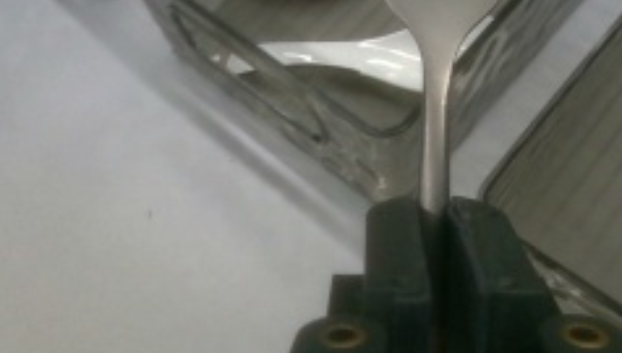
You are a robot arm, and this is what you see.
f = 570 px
Question: Answer this for the image: the point at (563, 244) closer to the camera than the point at (58, 147)? Return a boolean.
Answer: true

Question: Based on this photo, what's the distance between the point at (249, 234) and the point at (361, 244) (mm)? Digits only.
Answer: 51

Question: Compare the depth of the point at (6, 278) and the point at (142, 37); which is closer to the camera?
Answer: point at (6, 278)

